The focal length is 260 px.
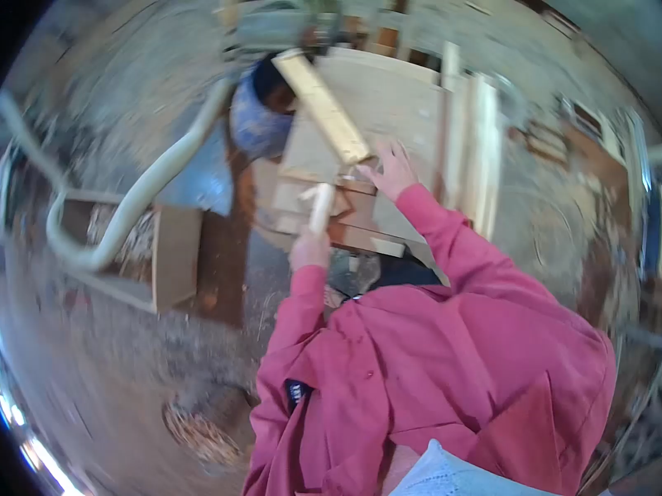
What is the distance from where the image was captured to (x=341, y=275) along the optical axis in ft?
4.906

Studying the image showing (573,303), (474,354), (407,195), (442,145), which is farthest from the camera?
(573,303)

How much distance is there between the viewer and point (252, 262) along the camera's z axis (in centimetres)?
152.9

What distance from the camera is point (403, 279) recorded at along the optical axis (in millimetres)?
651

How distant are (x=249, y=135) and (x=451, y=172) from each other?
871mm

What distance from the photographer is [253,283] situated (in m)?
1.507

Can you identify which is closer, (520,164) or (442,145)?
(442,145)

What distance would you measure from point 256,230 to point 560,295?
89.57 inches

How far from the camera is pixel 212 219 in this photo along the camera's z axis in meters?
1.532

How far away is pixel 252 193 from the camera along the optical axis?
1546 millimetres

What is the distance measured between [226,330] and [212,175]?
101.4 cm

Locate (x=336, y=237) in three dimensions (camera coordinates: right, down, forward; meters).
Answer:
(0.014, -0.027, 0.679)

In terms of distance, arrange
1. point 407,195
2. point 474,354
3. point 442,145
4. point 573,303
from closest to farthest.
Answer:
1. point 474,354
2. point 407,195
3. point 442,145
4. point 573,303

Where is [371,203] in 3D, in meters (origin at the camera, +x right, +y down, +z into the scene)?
(0.104, -0.115, 0.645)

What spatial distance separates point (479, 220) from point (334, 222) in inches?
15.14

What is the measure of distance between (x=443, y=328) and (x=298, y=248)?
1.371 feet

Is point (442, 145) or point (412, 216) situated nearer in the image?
point (412, 216)

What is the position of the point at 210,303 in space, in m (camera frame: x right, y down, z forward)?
(-0.793, 0.356, 1.507)

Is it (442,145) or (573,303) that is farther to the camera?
(573,303)

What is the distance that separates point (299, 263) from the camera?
1.970 ft

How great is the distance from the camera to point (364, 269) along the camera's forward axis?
1.557 metres

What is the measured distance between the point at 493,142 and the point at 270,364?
75.5 centimetres

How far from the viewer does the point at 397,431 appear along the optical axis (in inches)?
6.65
